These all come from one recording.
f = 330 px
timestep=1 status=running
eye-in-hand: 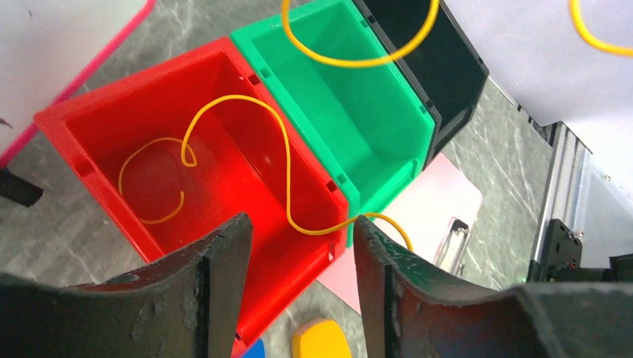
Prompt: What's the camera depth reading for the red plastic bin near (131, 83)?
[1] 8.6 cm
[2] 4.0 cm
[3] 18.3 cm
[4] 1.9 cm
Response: 3

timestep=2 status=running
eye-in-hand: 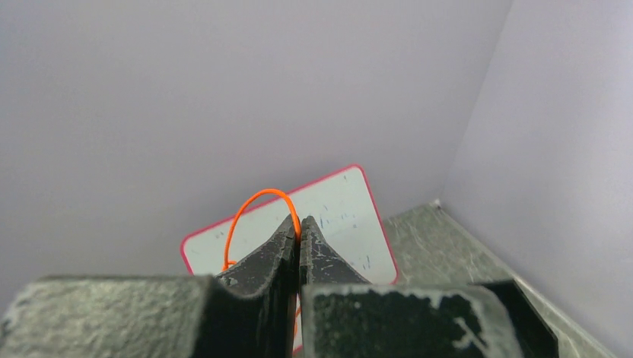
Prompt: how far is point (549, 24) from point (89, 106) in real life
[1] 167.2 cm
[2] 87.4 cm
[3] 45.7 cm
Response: 2

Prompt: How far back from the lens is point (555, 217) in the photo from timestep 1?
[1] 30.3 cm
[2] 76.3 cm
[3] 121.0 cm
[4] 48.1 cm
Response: 4

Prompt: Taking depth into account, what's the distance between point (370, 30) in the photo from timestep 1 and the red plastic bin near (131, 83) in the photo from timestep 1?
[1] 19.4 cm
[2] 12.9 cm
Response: 1

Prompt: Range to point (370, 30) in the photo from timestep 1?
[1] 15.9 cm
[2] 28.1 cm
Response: 2

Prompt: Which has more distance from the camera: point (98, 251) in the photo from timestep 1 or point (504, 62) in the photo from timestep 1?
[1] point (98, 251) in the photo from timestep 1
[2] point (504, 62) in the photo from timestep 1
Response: 2

